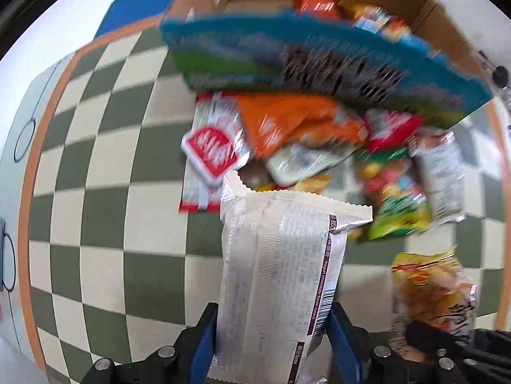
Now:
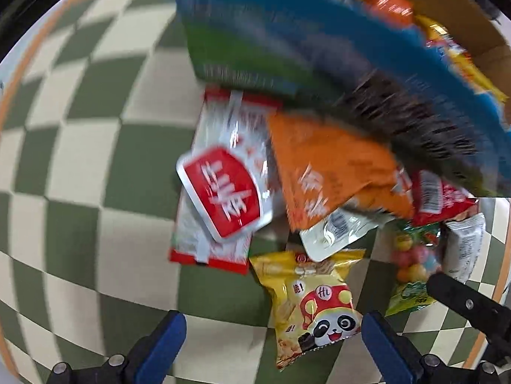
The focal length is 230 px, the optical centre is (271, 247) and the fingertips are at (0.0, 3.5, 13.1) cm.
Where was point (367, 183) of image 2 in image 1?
[305, 116]
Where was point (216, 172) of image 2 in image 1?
[208, 136]
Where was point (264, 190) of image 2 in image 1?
[240, 142]
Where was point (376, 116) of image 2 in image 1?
[311, 80]
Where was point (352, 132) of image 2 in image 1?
[295, 94]
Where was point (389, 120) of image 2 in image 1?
[322, 80]
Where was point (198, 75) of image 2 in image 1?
[191, 88]
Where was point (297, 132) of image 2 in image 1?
[257, 102]
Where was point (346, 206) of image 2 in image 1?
[304, 142]
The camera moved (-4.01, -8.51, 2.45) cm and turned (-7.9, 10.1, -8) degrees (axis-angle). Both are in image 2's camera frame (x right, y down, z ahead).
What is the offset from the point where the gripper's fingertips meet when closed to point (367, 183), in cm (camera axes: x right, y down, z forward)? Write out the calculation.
Same point in image 1: (305, 116)
Lens distortion: too large to triangulate
Estimated depth ≈ 13.7 cm
Right of the camera ≈ 6.2 cm
Down from the camera ≈ -4.2 cm
Offset = (right, down, depth) − fingertips = (6.2, -4.2, 13.7) − (0.0, 3.5, 13.1) = (6.2, -7.7, 0.6) cm
Between the fingers? no
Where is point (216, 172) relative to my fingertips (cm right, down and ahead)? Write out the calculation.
Same point in image 1: (208, 136)
Lens distortion: too large to triangulate
Estimated depth ≈ 14.1 cm
Right of the camera ≈ -3.6 cm
Down from the camera ≈ -4.9 cm
Offset = (right, down, depth) − fingertips = (-3.6, -4.9, 14.1) − (0.0, 3.5, 13.1) = (-3.6, -8.4, 1.0) cm
Between the fingers? no
